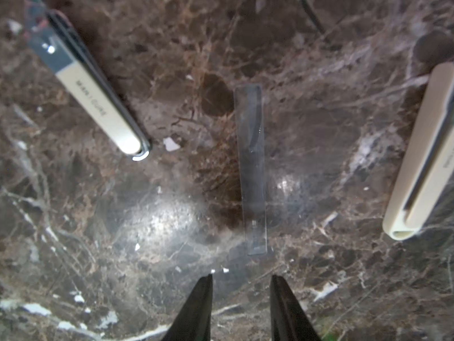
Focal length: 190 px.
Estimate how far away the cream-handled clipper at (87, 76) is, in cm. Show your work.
Physical size ≈ 1.4 cm
Opposite edges: (69, 92), (99, 67)
Size in pixels = √((99 − 69)² + (92 − 67)²) = 39 px
Depth = focal length × physical size / size in pixels = 190 × 1.4 / 39 = 6.8 cm
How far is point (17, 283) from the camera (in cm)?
11.4
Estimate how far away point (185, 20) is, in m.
0.076
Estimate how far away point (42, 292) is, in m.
0.118
